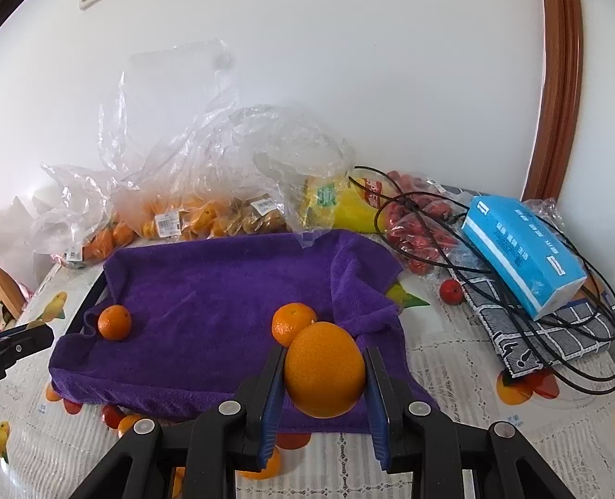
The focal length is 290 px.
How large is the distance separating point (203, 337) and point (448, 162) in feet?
1.53

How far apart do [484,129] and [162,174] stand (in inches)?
20.00

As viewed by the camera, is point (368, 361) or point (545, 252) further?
point (545, 252)

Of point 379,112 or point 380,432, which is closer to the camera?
point 380,432

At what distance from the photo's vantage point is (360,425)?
0.580ft

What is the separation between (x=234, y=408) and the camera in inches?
2.77

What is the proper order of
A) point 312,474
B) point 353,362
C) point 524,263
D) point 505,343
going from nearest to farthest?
point 353,362 → point 312,474 → point 505,343 → point 524,263

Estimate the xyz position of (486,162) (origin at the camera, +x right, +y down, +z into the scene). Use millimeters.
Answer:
(323, -171, 437)

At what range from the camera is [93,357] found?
239mm

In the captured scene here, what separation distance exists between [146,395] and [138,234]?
0.33 metres

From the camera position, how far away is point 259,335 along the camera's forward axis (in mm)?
260

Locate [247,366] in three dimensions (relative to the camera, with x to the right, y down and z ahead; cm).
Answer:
(-5.4, 10.1, 23.4)

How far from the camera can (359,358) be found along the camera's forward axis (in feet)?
0.32

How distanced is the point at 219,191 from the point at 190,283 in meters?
0.13

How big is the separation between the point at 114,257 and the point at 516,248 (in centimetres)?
49.8

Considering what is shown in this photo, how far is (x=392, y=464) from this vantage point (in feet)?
0.18

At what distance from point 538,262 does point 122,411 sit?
0.42 m

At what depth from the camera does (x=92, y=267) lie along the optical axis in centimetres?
38.3

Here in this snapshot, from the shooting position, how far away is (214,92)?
32.4 centimetres

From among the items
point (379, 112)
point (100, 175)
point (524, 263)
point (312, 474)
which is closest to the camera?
point (312, 474)

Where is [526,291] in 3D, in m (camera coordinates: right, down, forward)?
(0.227, 0.038, 0.233)

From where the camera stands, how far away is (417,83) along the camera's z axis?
373 mm
